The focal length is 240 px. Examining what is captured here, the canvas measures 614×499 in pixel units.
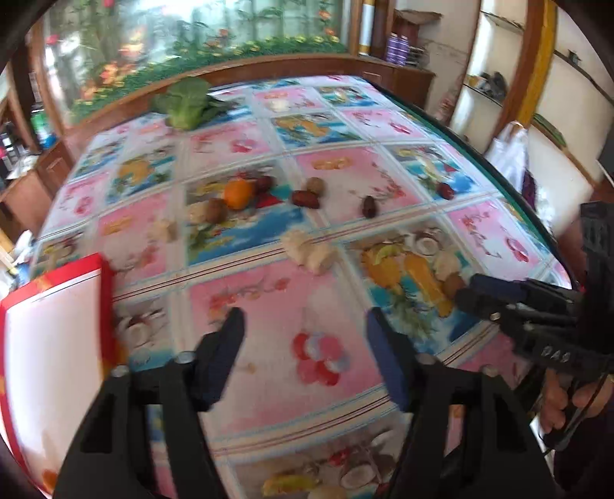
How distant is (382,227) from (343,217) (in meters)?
0.041

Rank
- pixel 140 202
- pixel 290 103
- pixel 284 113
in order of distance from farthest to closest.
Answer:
pixel 290 103, pixel 284 113, pixel 140 202

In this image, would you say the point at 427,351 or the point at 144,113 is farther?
the point at 144,113

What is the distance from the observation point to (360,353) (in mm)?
159

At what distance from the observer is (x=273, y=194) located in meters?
0.251

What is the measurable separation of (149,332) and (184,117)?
361 mm

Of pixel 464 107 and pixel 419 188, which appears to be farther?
pixel 464 107

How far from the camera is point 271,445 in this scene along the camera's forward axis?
0.388ft

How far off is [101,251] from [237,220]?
17.9cm

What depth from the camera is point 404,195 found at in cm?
25.8

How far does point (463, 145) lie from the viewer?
0.354m

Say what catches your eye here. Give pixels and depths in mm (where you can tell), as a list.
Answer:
- red-rimmed white tray (50, 326)
- leafy green vegetable (188, 102): 317 mm

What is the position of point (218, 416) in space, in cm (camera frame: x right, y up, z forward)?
(-6.0, -11.4, 12.8)

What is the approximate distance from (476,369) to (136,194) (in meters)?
0.428

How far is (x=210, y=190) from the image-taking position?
0.255m

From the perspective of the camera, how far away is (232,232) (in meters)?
0.220

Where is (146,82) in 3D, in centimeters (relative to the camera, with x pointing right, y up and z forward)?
(-79.9, 86.4, 75.0)

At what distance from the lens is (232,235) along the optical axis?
0.717ft
